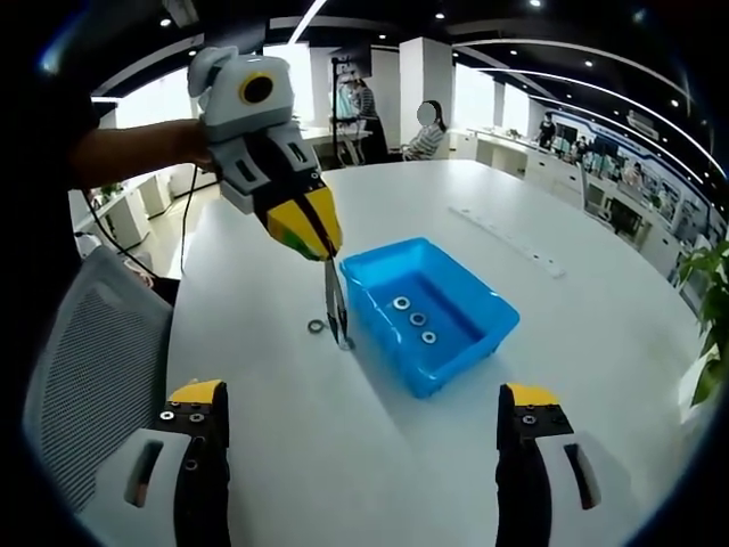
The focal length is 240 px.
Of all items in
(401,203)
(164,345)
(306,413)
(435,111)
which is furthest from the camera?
(435,111)

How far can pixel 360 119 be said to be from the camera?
163.7 centimetres

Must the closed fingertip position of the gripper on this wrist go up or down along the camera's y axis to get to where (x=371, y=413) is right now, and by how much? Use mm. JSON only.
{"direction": "down", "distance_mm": 54}

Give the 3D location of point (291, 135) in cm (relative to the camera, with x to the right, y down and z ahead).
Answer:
(-6.3, -12.2, 17.1)

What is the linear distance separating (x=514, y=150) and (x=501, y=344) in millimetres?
3387

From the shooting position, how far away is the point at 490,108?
12.188ft

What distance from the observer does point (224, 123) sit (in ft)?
0.41

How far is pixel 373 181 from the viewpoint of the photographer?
672 millimetres

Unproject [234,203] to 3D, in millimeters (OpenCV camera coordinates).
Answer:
(-96, -55, 151)

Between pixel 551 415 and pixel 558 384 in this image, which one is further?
pixel 558 384

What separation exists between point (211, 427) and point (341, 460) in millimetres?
132

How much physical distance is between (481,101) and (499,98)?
66.1cm

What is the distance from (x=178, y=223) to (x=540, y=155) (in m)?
4.33

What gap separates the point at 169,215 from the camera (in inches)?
106.03

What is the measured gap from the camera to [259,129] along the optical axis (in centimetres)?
15.6

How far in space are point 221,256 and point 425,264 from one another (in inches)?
13.71

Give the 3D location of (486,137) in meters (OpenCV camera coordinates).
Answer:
(1.692, -1.977, 2.630)

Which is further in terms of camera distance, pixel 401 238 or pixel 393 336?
pixel 401 238

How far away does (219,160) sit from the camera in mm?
140

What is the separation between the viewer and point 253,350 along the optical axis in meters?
0.23

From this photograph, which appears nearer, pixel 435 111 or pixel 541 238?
pixel 541 238

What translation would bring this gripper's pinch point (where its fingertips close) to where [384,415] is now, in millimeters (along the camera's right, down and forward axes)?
(12, 56, 58)

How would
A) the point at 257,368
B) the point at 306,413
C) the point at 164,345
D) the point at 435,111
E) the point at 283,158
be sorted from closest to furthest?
the point at 283,158
the point at 306,413
the point at 257,368
the point at 164,345
the point at 435,111

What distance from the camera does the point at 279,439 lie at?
162 mm

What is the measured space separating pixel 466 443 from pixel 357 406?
10.3 centimetres

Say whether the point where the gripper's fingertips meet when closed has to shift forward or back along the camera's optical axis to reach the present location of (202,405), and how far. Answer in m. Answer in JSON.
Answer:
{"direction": "back", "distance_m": 0.051}

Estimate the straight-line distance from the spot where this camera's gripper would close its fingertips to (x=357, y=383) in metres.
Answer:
0.09
